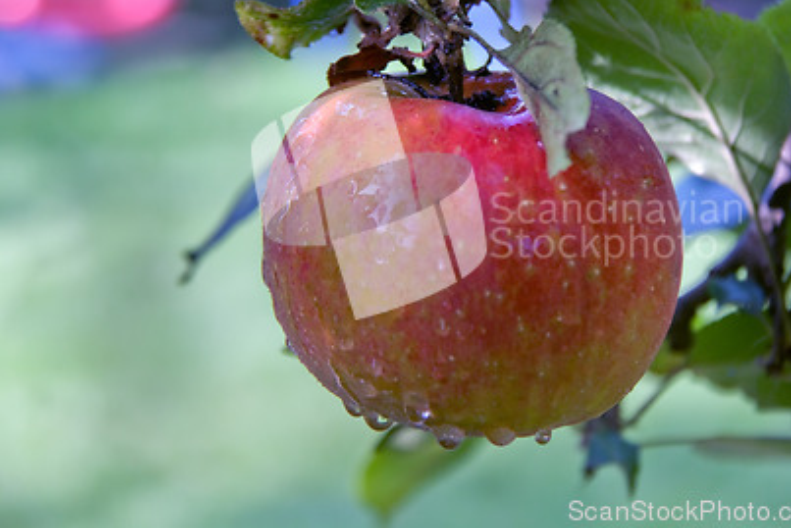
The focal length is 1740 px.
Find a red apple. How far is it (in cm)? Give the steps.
Location: (468, 260)
Edges: (263, 216), (676, 299)
Apparent size = √((676 - 263)² + (299 - 216)²) = 421 px
Actual size ≈ 7.3 cm
Depth = focal length · actual size / apparent size = 1740 · 7.3 / 421 = 30.2 cm
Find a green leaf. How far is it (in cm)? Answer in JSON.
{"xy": [685, 73], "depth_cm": 37.5}
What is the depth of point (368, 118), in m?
0.306
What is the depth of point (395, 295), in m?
0.300
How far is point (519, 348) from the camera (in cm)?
30.2
